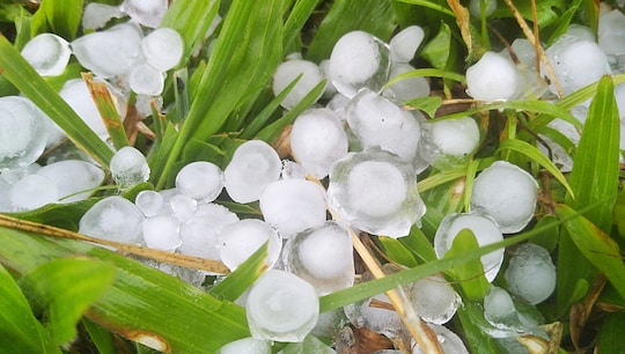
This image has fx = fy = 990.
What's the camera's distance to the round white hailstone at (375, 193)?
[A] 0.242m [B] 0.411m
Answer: A
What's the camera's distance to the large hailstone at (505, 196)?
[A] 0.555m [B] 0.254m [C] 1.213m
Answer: B
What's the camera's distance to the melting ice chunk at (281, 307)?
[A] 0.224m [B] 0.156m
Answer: A
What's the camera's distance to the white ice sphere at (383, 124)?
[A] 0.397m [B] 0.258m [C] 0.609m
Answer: B
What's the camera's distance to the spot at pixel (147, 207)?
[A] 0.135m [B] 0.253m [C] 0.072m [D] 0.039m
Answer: B
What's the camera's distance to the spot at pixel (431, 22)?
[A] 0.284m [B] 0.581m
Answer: A
